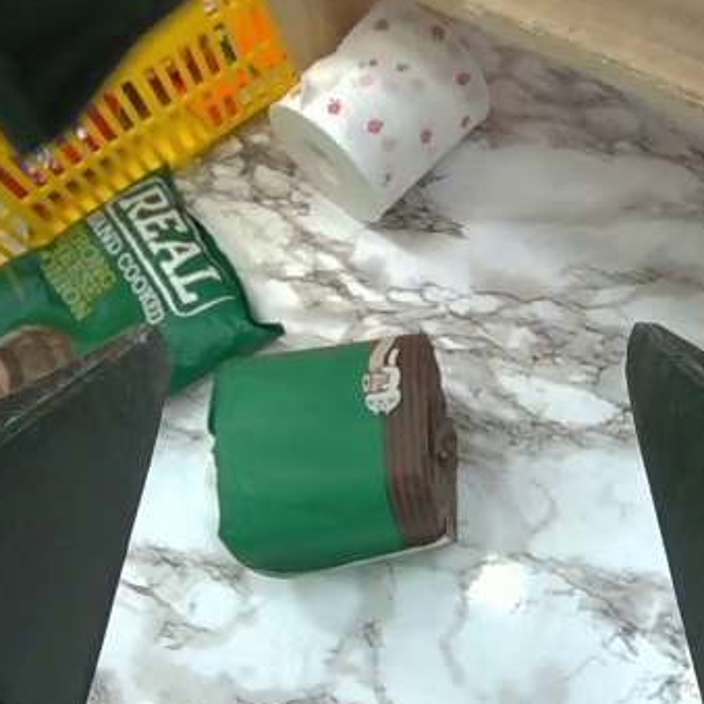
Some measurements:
If y coordinates were measured upward from the bottom edge of the photo, which of the green package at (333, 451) or the roll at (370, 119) would have the smaller y?
=> the green package
If the items were numbered upward starting from the bottom of the picture, which of the roll or the green package gets the smaller number?
=> the green package
